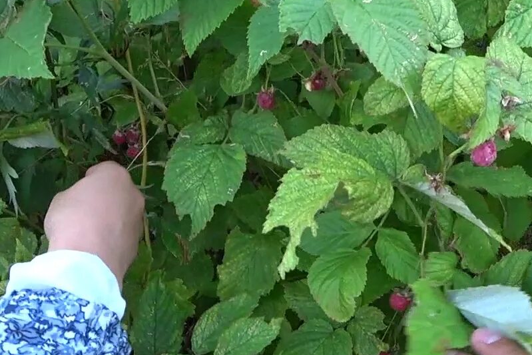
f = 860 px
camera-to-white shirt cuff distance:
58.4 cm.
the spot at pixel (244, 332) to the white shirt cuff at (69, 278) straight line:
12.6 cm.
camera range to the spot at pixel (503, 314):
46.5 cm.
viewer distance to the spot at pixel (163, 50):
68.7 cm.
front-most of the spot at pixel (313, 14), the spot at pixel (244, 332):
The spot at pixel (313, 14).
